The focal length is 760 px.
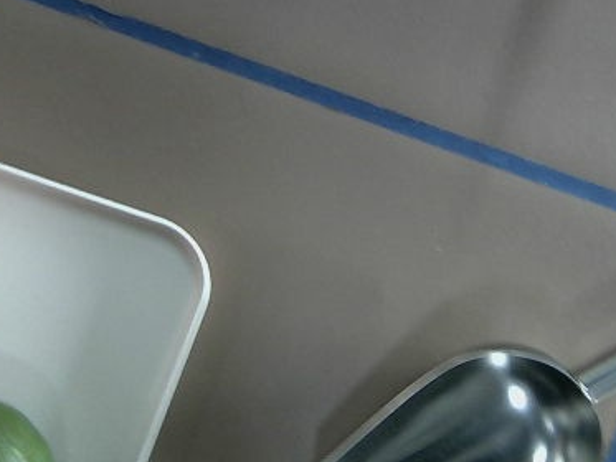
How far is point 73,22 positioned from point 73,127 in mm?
54

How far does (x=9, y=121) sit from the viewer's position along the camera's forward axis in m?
0.393

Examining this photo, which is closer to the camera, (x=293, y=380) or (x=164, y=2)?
(x=164, y=2)

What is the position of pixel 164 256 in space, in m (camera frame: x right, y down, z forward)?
(-0.073, 0.013, 0.399)

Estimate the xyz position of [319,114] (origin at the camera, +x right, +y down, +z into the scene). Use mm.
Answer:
(6, -61, 396)

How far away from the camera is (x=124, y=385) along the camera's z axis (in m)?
0.406

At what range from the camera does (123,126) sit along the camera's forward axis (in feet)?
1.295

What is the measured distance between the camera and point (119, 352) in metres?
0.404

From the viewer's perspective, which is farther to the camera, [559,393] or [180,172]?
[180,172]

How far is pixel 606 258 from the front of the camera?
41.0 centimetres

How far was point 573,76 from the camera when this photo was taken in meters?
0.398

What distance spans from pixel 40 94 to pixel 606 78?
11.68 inches

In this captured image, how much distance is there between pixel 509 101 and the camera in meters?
0.398

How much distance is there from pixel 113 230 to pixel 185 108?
0.238 ft

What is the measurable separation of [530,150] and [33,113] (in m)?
0.259

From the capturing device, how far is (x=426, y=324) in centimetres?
41.1

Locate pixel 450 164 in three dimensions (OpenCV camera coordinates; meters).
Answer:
(0.075, -0.035, 0.401)

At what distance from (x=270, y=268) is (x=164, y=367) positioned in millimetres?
74

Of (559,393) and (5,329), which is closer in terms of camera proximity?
(559,393)

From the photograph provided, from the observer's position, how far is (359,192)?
40.2 centimetres

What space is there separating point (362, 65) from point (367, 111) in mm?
24
